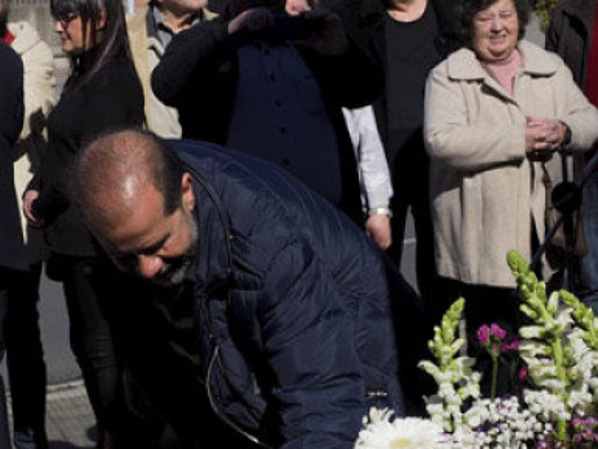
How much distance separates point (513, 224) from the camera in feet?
21.8

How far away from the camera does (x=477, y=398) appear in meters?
3.03

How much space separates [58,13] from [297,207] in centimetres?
266

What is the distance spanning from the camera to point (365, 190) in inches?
264

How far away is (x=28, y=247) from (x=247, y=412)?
331cm

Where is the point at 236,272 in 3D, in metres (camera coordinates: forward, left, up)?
(3.83, 0.13, -0.10)

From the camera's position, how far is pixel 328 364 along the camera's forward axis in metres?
3.75

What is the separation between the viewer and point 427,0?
24.6 feet

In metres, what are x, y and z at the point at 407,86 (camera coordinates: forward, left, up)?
(7.31, -0.44, 0.56)

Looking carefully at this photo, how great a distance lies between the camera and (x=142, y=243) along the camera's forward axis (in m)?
3.67

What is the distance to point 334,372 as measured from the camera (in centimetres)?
374

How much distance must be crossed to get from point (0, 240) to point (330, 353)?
2668 mm

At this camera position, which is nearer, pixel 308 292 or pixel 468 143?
pixel 308 292

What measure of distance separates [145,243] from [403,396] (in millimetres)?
811

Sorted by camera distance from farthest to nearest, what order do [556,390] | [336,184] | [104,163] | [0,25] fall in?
[0,25] → [336,184] → [104,163] → [556,390]

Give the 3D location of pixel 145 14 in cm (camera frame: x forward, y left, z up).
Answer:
(748, 64, 88)

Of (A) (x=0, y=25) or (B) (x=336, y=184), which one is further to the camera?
(A) (x=0, y=25)

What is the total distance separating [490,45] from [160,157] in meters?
3.26

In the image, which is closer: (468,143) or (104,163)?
(104,163)

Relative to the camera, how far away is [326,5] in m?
7.40

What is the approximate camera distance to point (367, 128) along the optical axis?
6.74 m

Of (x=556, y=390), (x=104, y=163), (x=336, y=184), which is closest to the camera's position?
(x=556, y=390)

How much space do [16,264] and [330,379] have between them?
2.75 metres
